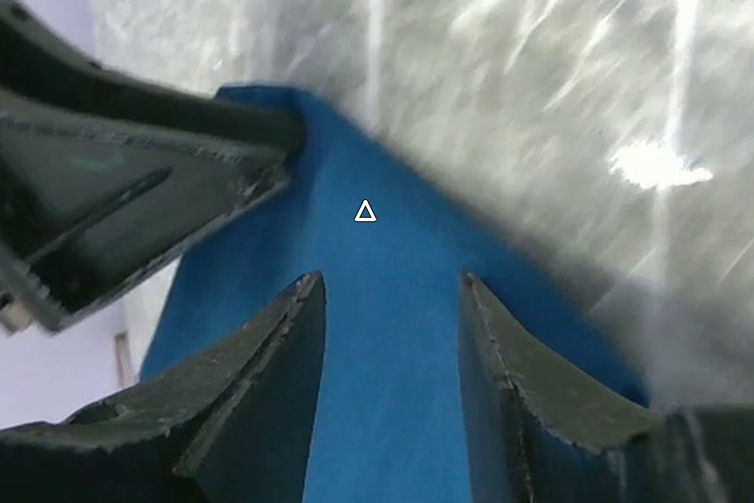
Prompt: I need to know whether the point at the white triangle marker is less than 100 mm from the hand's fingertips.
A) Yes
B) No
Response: A)

